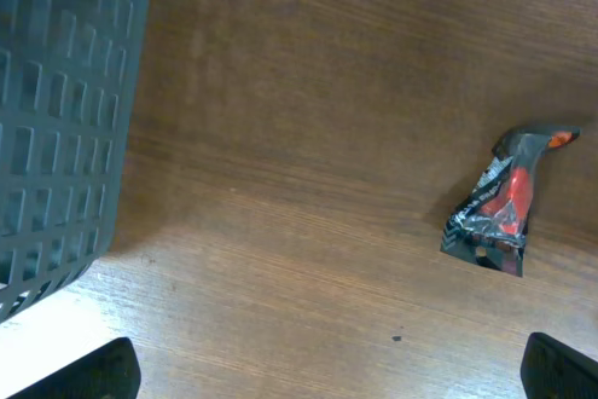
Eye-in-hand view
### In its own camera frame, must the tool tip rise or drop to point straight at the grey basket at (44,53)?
Per the wrist feed, pointing the jaws at the grey basket needs a move up.

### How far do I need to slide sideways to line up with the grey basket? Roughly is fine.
Centering the tool tip on the grey basket calls for a sideways translation of 168 millimeters left.

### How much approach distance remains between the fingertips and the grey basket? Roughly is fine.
The grey basket lies ahead of the gripper tips, along the gripper axis, by 173 millimeters.

